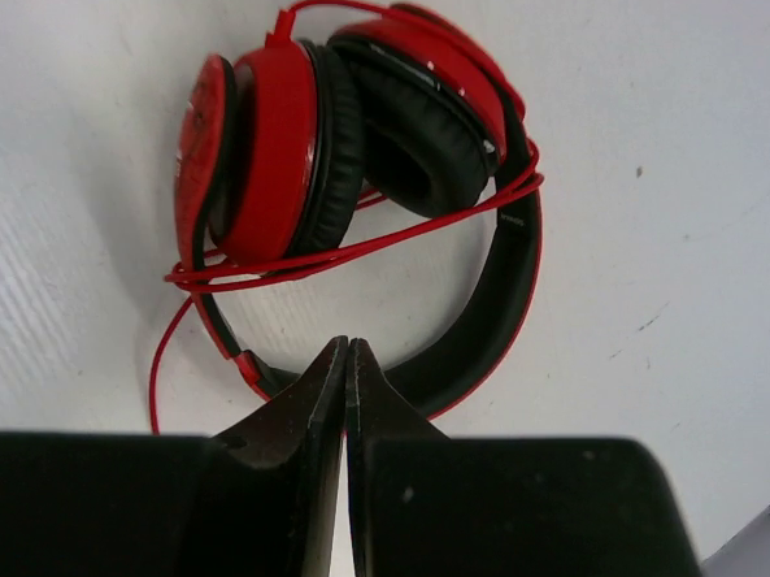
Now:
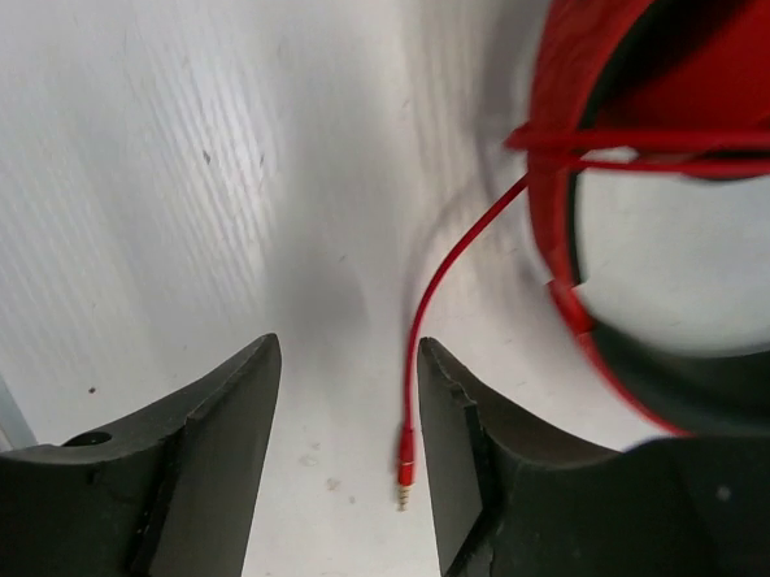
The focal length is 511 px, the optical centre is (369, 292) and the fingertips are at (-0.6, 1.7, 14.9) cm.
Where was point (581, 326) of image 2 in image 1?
[251, 380]
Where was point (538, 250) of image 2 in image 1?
[212, 338]
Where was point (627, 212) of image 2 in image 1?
[284, 294]
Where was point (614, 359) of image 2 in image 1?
[274, 392]
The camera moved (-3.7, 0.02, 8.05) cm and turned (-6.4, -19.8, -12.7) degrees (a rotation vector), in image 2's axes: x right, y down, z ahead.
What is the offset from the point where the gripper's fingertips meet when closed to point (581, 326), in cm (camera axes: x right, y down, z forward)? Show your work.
Match in image 1: (251, 380)
Lens distortion: small
With the camera's turn undone = (251, 380) rotated by (6.4, 19.8, 12.7) degrees = (419, 313)
Disparity in x = 419 − 581 = -162 px
Pixels from centre = 419 − 369 = 50 px
Depth = (focal length × move right − pixels from centre × move ahead) ÷ disparity = (511 × (-3.7) − 50 × 8.05) ÷ (-162) = (-1890.7 − 402.5) ÷ (-162) = -2293.2 ÷ (-162) = 14.2 cm
Right of the camera = (x − centre x) × depth ÷ focal length = (581 − 369) × 14.2 ÷ 511 = 5.9 cm
Down from the camera = (y − centre y) × depth ÷ focal length = (326 − 292) × 14.2 ÷ 511 = 0.9 cm
From the fingertips = (right, down, depth) − fingertips = (5.9, 0.9, 14.2) − (-0.6, 1.7, 14.9) = (6.5, -0.8, -0.7) cm
Between the fingers? no
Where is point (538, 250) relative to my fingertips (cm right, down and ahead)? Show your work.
Match in image 1: (212, 338)
Lens distortion: small
With the camera's turn undone = (212, 338) rotated by (6.4, 19.8, 12.7) degrees = (392, 265)
Disparity in x = 392 − 538 = -146 px
Pixels from centre = 392 − 369 = 23 px
Depth = (focal length × move right − pixels from centre × move ahead) ÷ disparity = (511 × (-3.7) − 23 × 8.05) ÷ (-146) = (-1890.7 − 185.15) ÷ (-146) = -2075.85 ÷ (-146) = 14.2 cm
Right of the camera = (x − centre x) × depth ÷ focal length = (538 − 369) × 14.2 ÷ 511 = 4.7 cm
Down from the camera = (y − centre y) × depth ÷ focal length = (250 − 292) × 14.2 ÷ 511 = -1.2 cm
From the fingertips = (right, down, depth) − fingertips = (4.7, -1.2, 14.2) − (-0.6, 1.7, 14.9) = (5.3, -2.9, -0.7) cm
Between the fingers? no
